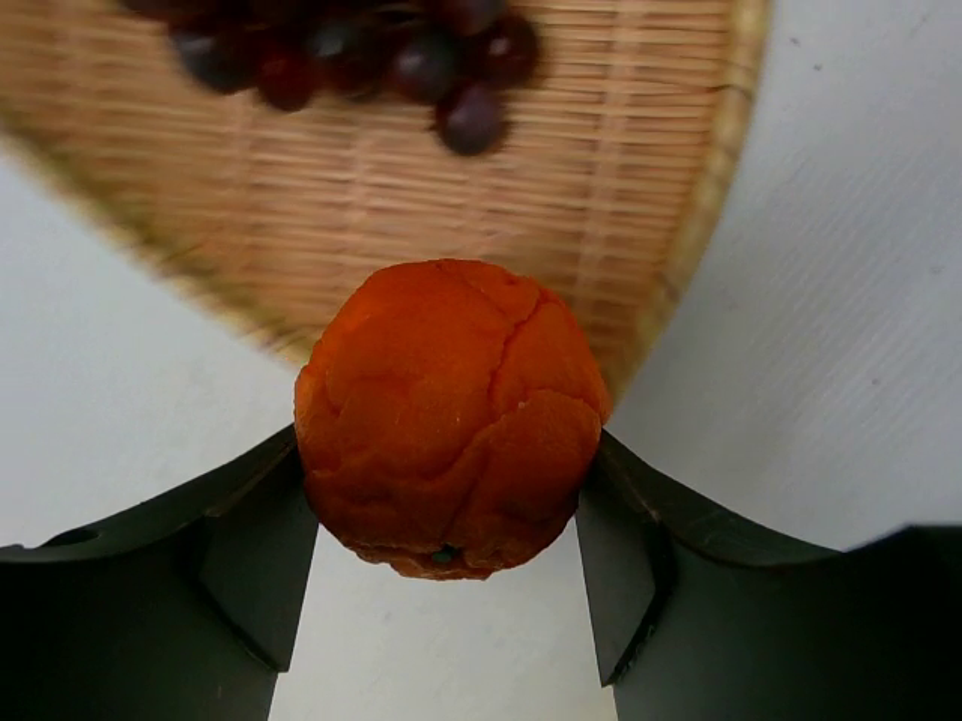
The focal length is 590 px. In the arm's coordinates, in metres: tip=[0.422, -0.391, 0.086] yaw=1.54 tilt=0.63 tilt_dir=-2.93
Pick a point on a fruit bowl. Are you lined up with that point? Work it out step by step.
Fruit bowl: pixel (378, 197)
Spot straight below the gripper: (448, 432)
Error right in the picture ≈ -0.034 m
Error up in the picture ≈ 0.058 m
Picture right, in the arm's axes = (cos(yaw), sin(yaw)) = (cos(1.54), sin(1.54)) = (0.031, 1.000)
Picture up, in the arm's axes = (-sin(yaw), cos(yaw)) = (-1.000, 0.031)
Move = error right × picture right + error up × picture up = -0.034 × (0.031, 1.000) + 0.058 × (-1.000, 0.031) = (-0.059, -0.032) m
Goal = tip + move = (0.422, -0.391) + (-0.059, -0.032) = (0.363, -0.423) m
Length of the move = √((-0.059)² + (-0.032)²) = 0.067 m
Lined up (within 0.02 m)? 0.067 ≥ 0.02, so no
